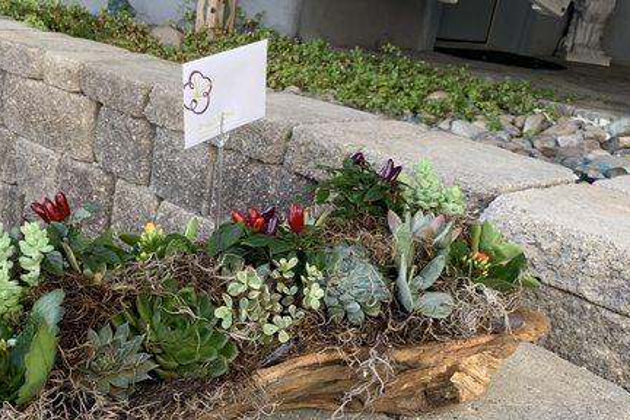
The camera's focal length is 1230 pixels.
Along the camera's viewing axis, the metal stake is 4.4ft out.
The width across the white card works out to 0.3ft.
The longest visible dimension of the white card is 0.5ft.
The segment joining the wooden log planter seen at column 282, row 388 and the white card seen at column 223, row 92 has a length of 1.3ft.
